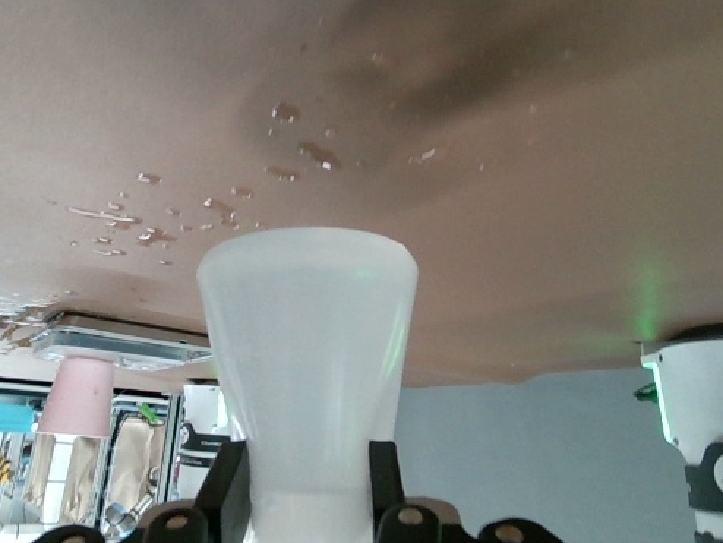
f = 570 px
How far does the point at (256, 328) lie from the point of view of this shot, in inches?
5.8 in
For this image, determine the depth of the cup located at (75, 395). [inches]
23.8 in
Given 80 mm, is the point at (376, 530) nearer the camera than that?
no
